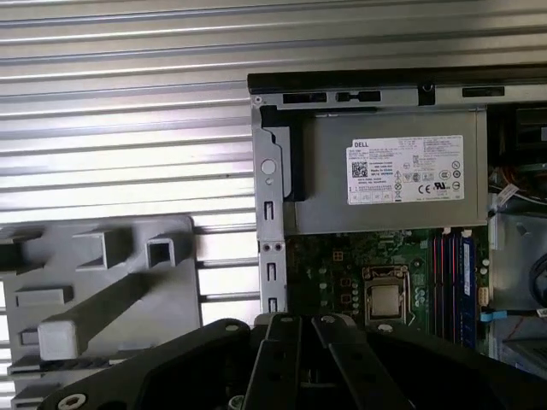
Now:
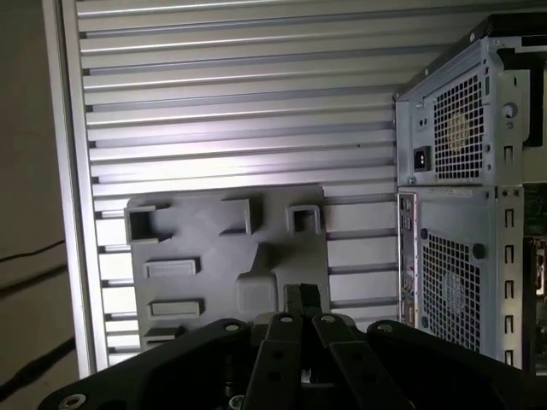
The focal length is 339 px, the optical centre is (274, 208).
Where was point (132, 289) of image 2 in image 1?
[4, 317]
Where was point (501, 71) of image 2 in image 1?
[259, 128]
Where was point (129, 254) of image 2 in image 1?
[2, 284]
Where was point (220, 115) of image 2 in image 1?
[87, 146]
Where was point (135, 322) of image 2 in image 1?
[8, 350]
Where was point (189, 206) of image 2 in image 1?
[58, 236]
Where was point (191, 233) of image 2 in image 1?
[60, 263]
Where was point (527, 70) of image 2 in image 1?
[287, 127]
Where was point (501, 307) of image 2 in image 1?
hidden
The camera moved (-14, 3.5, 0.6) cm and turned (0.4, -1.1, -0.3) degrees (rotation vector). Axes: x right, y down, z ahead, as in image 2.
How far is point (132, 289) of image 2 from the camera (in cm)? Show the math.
In image 1: (4, 317)
Lens distortion: small
With the camera's turn undone = (4, 317) rotated by (-0.4, 1.1, 0.3) degrees = (13, 317)
Parallax in x = 13 - 132 = -119 px
Pixels from centre = 13 - 274 = -261 px
Depth = (focal length × move right - pixels from centre × move ahead) / parallax = (339 × (-14) - (-261) × 0.6) / (-119) = (-4746 - (-156.6)) / (-119) = -4589.4 / (-119) = 38.6 cm
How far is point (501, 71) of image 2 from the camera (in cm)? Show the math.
In image 1: (259, 128)
Lens distortion: small
With the camera's turn undone = (259, 128) rotated by (-0.4, 1.1, 0.3) degrees = (266, 130)
Parallax in x = 266 - 501 = -235 px
Pixels from centre = 266 - 274 = -8 px
Depth = (focal length × move right - pixels from centre × move ahead) / parallax = (339 × (-14) - (-8) × 0.6) / (-235) = (-4746 - (-4.8)) / (-235) = -4741.2 / (-235) = 20.2 cm
